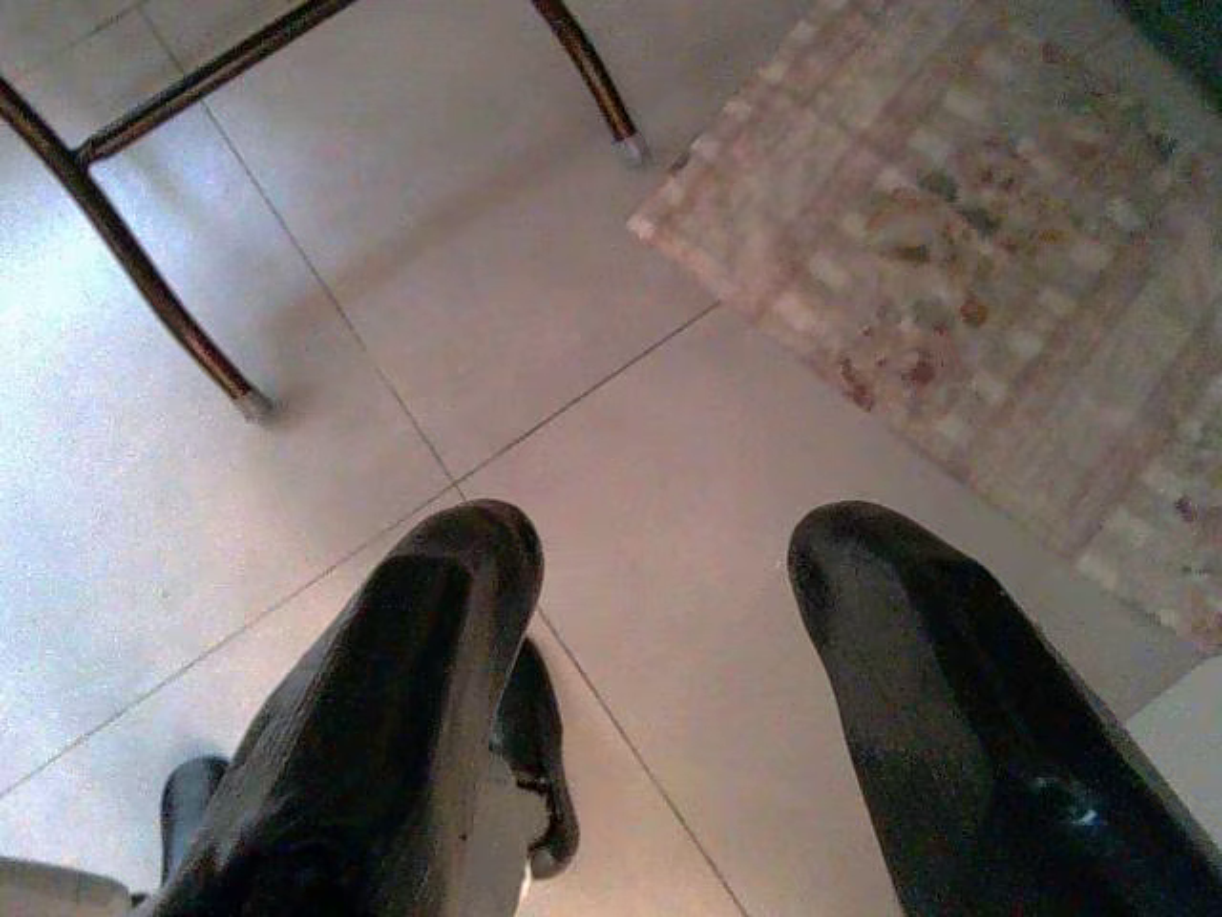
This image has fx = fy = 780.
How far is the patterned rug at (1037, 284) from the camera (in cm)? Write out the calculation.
True size ~ 38.3 cm
Edge pixels: (917, 446), (1156, 125)
Apparent size = sqrt((1156 - 917)**2 + (446 - 125)**2) = 400 px
Depth = focal length * true size / apparent size = 780 * 38.3 / 400 = 74.7 cm
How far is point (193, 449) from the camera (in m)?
0.691
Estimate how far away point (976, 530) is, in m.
0.676
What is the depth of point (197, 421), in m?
0.694
